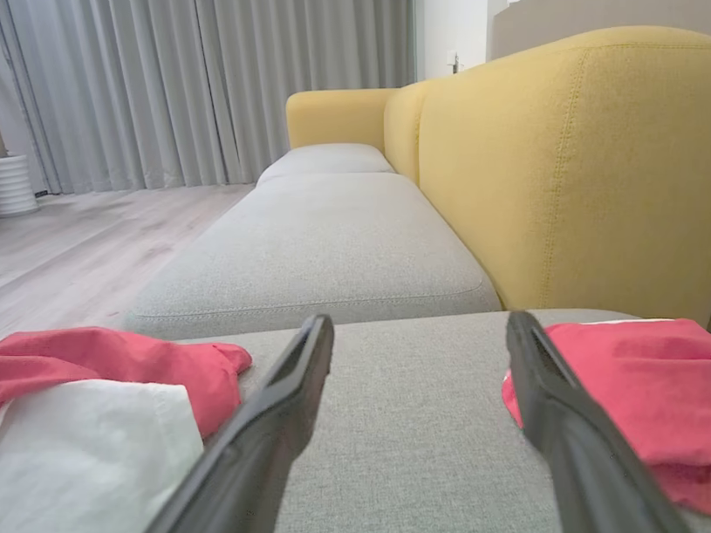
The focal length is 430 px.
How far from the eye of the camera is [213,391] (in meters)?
0.286

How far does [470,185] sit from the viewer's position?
85.0cm

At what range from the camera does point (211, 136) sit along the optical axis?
3.552 m

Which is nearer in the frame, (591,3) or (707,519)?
(707,519)

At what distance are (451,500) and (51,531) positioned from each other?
0.632 feet

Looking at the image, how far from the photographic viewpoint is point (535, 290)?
0.591m

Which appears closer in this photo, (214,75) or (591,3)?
(591,3)

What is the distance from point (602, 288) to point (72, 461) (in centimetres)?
58.5

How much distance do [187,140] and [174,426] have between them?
3.681 meters

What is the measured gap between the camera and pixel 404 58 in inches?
132.88

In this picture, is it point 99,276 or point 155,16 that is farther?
point 155,16

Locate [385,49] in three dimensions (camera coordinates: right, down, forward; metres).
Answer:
(0.234, -1.651, 3.354)

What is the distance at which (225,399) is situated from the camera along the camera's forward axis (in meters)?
0.286

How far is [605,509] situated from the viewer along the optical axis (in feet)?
0.179

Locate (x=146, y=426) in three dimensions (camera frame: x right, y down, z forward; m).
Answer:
(-0.106, 0.082, 0.230)

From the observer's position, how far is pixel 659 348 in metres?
0.269

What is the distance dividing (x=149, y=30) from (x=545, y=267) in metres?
3.644

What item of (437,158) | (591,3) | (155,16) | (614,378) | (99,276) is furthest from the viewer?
(155,16)

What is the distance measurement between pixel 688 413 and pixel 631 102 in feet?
1.316

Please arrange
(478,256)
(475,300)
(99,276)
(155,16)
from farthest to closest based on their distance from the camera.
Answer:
(155,16), (99,276), (478,256), (475,300)

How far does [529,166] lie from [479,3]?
1.471m

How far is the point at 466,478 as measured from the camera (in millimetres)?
238

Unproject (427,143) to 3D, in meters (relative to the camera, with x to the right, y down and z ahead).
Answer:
(0.231, -0.390, 1.368)
